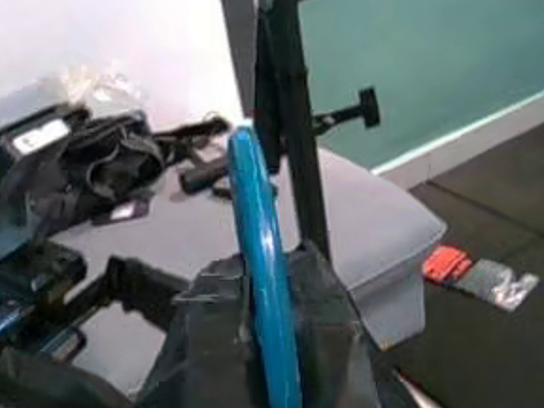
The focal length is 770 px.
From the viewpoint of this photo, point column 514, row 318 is 1.227 m away.
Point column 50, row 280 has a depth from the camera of 0.324 m.
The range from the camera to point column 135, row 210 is 1.106 m.
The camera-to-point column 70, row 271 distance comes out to 0.337 m.
